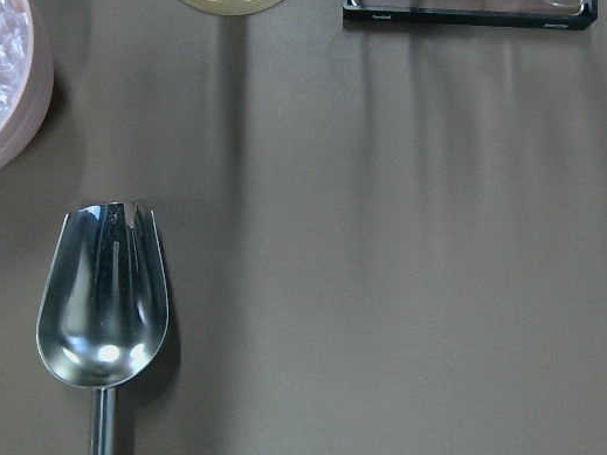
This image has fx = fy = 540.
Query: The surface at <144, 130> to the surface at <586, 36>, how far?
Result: 386 mm
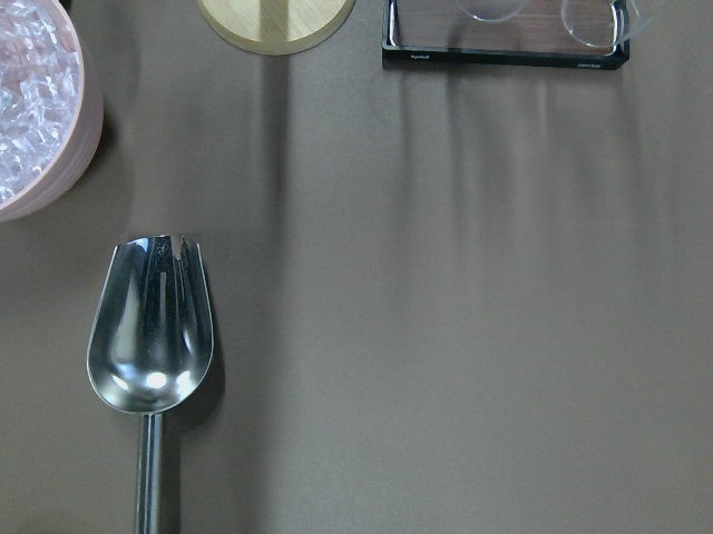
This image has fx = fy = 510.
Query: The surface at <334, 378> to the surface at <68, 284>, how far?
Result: 243 mm
